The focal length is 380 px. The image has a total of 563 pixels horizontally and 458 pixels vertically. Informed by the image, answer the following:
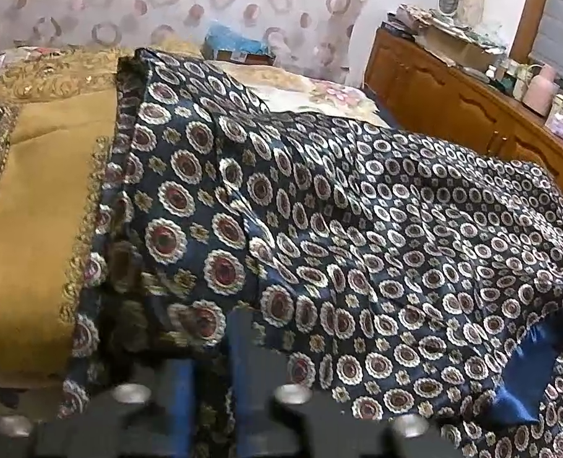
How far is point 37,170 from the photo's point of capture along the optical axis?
0.155 metres

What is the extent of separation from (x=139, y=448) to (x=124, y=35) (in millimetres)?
2077

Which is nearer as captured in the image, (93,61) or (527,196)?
(93,61)

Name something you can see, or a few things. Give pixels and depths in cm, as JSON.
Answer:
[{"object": "satiny medallion-print garment", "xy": [372, 213], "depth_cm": 27.2}]

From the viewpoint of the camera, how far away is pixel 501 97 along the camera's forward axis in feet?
4.701

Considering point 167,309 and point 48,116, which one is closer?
point 167,309

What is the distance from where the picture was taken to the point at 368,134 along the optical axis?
12.97 inches

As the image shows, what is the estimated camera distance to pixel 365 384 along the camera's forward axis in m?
0.167

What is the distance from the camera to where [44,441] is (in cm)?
5.6

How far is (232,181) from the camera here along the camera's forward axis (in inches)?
6.43

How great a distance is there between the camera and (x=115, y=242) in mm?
120

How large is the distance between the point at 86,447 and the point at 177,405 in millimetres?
24

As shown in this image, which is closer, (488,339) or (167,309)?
(167,309)

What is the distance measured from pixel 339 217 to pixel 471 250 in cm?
13.0

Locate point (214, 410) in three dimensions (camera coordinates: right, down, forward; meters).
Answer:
(-0.021, 0.061, 0.116)

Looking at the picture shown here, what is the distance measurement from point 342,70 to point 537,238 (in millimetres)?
2090

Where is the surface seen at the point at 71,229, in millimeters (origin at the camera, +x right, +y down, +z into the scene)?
(-81, 0, 132)

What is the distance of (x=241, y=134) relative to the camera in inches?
7.12
